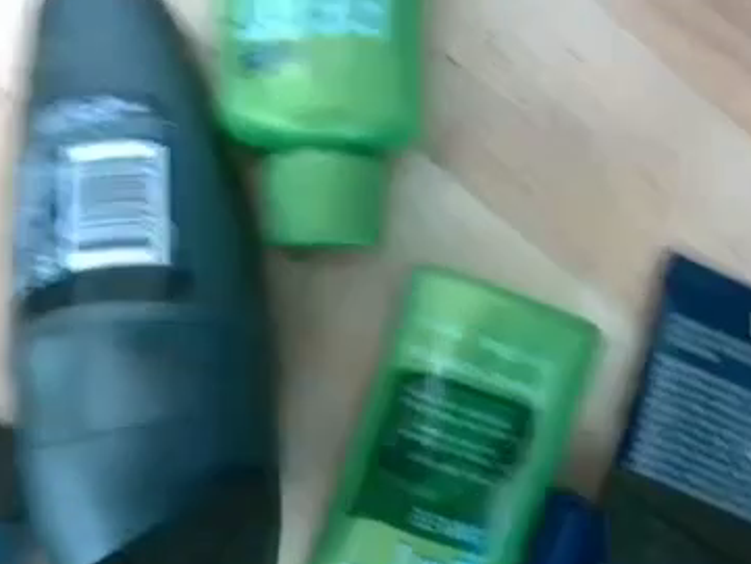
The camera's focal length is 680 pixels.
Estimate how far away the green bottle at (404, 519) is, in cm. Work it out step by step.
Real span ≈ 3.6 cm
Edge pixels: (336, 495), (518, 559)
Span in the image = √((518 - 336)² + (559 - 495)²) = 193 px
Depth = focal length · real span / span in the image = 680 · 3.6 / 193 = 12.7 cm
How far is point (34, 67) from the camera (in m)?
0.118
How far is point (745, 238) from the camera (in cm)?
13.7
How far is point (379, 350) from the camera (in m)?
0.140
